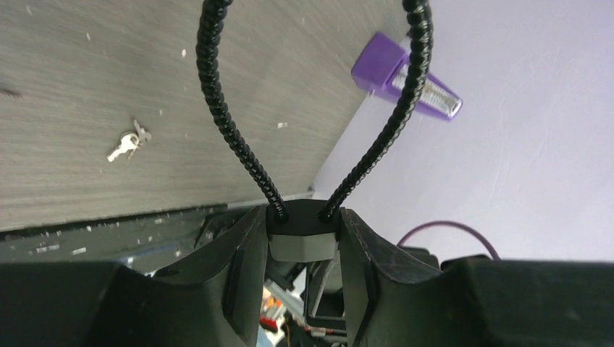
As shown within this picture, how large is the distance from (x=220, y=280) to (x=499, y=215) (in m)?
0.758

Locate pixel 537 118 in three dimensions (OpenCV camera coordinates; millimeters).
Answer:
(480, -115, 645)

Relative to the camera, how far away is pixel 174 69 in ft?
0.955

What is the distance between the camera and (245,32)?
333 millimetres

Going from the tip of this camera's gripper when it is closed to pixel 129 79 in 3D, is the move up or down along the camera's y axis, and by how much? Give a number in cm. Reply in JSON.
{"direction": "up", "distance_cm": 9.9}

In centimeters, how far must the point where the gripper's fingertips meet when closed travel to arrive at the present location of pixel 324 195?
68.7

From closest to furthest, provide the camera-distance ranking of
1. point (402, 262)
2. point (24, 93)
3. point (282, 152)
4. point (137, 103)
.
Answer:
point (402, 262)
point (24, 93)
point (137, 103)
point (282, 152)

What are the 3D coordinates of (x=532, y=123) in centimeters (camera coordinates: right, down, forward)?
(47.3, -10.7, 64.9)

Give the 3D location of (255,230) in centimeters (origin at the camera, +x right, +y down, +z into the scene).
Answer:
(-1.8, 1.9, 10.8)

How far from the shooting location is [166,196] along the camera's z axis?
0.388m

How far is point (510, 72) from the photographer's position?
0.661 m

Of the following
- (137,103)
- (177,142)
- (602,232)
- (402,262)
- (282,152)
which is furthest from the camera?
(602,232)

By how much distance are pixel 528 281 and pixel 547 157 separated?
77.3 cm

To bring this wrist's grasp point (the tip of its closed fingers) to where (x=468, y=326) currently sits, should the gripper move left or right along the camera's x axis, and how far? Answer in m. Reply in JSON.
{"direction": "right", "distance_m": 0.021}

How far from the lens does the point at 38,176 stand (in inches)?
9.83

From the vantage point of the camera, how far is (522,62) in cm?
65.2

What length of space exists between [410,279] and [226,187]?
45.0 cm

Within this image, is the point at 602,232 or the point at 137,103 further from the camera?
the point at 602,232

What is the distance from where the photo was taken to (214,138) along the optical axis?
396 mm

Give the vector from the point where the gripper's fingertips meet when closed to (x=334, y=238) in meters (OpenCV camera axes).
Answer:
(0.015, 0.010, -0.012)

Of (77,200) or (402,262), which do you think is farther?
(77,200)

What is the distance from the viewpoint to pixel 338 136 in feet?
2.493

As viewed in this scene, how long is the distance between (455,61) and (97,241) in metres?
0.749

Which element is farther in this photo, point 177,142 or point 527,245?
point 527,245

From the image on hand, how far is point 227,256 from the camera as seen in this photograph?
0.083m

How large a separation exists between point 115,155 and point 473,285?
33.0 centimetres

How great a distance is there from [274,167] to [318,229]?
1.474ft
